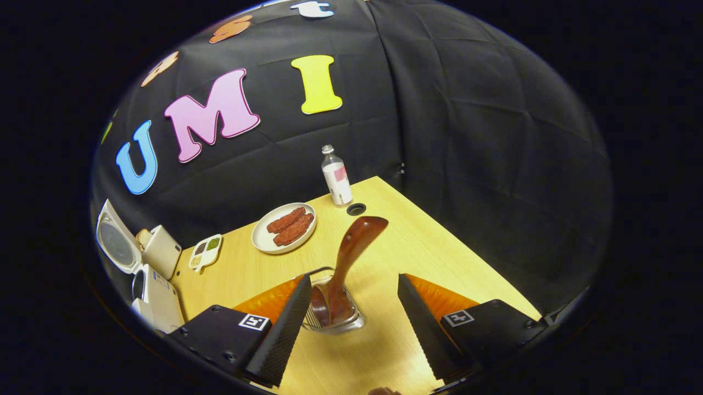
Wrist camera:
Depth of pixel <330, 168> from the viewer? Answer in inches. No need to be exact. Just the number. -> 18
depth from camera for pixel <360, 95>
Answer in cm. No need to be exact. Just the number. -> 61
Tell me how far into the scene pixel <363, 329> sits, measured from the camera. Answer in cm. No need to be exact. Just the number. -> 20
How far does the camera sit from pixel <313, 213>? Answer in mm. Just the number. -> 487
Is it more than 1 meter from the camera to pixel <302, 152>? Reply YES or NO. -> NO.
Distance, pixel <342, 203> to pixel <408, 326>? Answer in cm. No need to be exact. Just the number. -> 39
